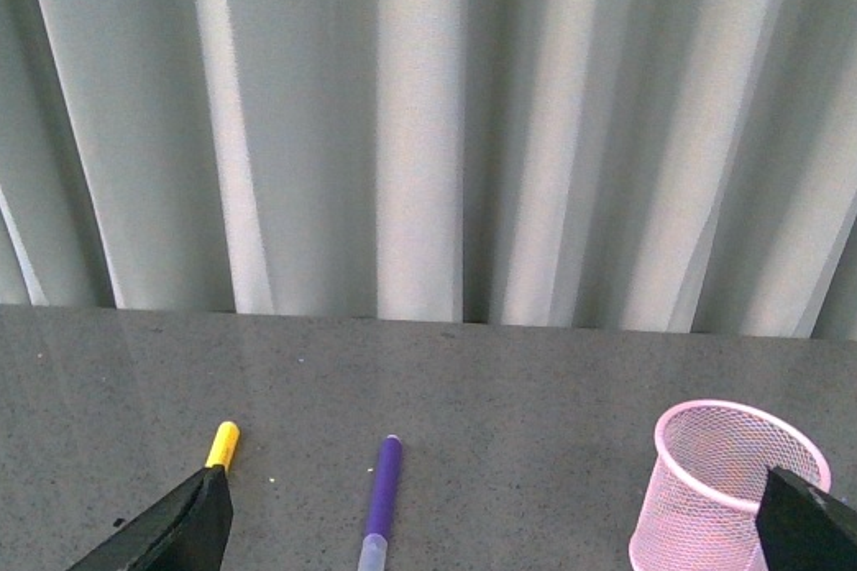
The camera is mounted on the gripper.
Sideways, where's the purple pen compared to the fingertips? -> The side-to-side move that centers the gripper on the purple pen is 37 mm left.
tcp to the purple pen along the approach axis, how far -> Along the tool axis, the purple pen sits beyond the tool tip by 270 mm.
